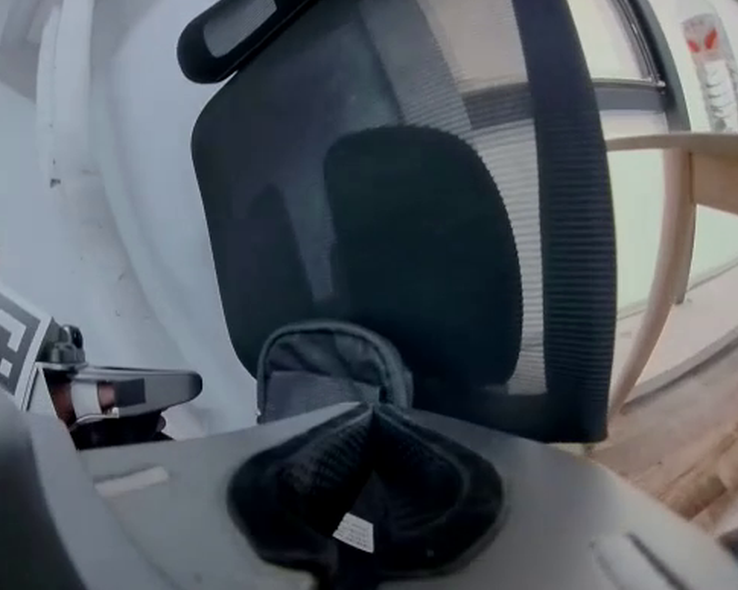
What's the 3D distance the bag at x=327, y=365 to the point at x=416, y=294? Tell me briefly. Straight line: 8.6 cm.
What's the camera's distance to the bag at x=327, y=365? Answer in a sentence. It's about 17.2 cm away.
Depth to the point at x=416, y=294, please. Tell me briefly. Roughly 16.1 cm from the viewpoint.
